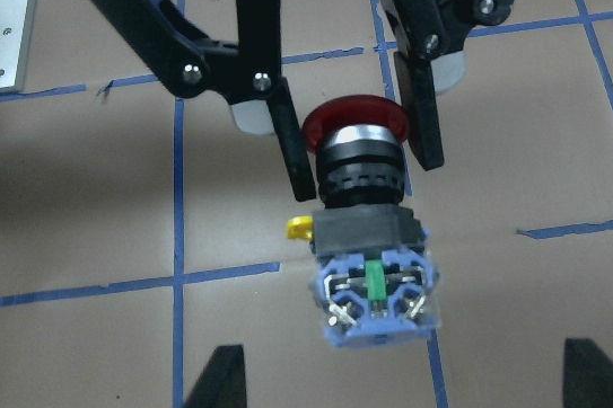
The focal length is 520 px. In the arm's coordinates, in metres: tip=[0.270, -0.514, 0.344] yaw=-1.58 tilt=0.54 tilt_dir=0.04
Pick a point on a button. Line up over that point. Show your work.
Button: at (366, 238)
Where the gripper would land: (401, 355)
Error right in the image ~ -0.009 m
Error up in the image ~ 0.027 m
Image right, in the arm's axes = (cos(yaw), sin(yaw)) = (cos(-1.58), sin(-1.58)) = (-0.009, -1.000)
Image up, in the arm's axes = (-sin(yaw), cos(yaw)) = (1.000, -0.009)
Move = error right * image right + error up * image up = -0.009 * (-0.009, -1.000) + 0.027 * (1.000, -0.009) = (0.027, 0.009) m
New position = tip + move = (0.270, -0.514) + (0.027, 0.009) = (0.297, -0.505) m
Distance to move = sqrt(0.027**2 + 0.009**2) = 0.028 m
Lined up before moving (within 0.02 m)? 0.028 >= 0.02, so no
